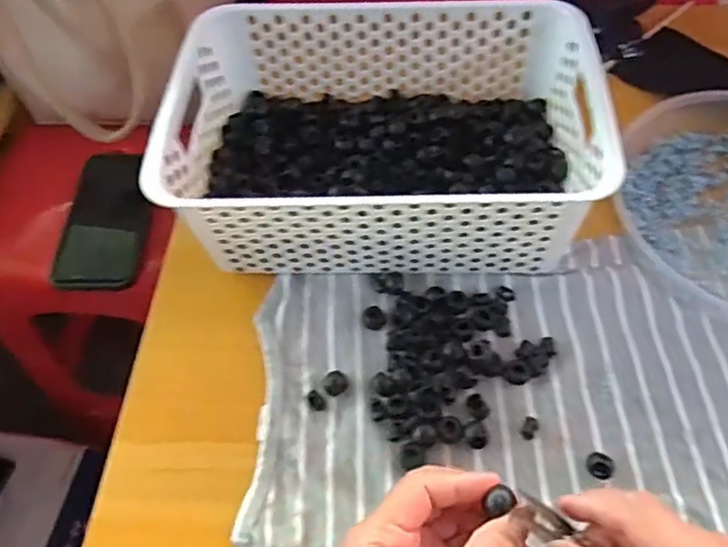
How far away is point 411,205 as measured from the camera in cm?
38.5

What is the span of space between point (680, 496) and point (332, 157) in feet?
1.152

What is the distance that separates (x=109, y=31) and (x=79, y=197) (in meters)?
0.173

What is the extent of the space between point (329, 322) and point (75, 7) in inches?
14.43

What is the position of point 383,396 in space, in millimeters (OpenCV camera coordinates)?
(14, 84, 420)

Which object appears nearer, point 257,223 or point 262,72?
point 257,223

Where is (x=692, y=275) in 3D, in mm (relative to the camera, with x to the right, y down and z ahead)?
(254, 1, 461)

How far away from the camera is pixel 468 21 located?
0.488 meters

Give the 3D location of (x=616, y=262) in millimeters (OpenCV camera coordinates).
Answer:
(197, -9, 468)

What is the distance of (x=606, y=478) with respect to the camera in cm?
38.3

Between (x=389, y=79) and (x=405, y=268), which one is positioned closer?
(x=405, y=268)

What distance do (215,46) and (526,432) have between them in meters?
0.379

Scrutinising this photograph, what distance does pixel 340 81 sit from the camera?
21.17 inches

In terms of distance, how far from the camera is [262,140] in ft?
1.668

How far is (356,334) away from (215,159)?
0.604 feet

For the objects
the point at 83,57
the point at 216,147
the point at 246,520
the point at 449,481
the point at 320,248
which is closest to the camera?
the point at 449,481

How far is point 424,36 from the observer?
0.499 metres

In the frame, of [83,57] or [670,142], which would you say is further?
[83,57]

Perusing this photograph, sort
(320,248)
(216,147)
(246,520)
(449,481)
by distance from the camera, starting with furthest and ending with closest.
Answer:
(216,147)
(320,248)
(246,520)
(449,481)

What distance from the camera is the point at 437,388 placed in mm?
423

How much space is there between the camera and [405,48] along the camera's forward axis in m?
0.510

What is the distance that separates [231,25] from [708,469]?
47.8 cm

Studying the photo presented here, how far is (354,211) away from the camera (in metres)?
0.392
